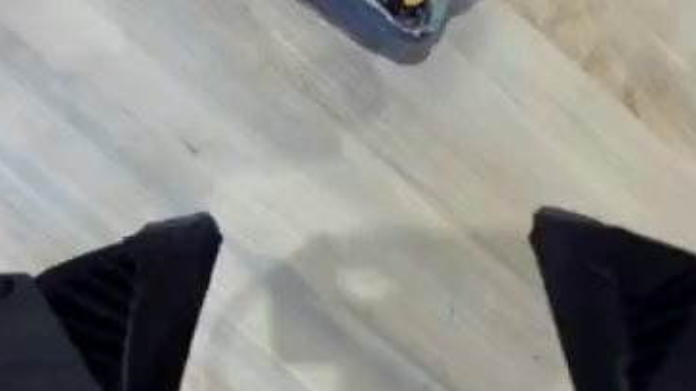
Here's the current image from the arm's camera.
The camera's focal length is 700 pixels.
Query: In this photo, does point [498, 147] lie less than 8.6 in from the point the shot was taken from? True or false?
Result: False
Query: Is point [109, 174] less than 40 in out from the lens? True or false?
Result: True
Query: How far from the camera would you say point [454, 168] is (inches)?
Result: Around 18.3 in
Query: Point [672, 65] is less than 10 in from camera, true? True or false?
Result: False
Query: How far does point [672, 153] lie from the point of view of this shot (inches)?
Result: Around 18.3 in
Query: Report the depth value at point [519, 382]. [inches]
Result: Around 18.3 in
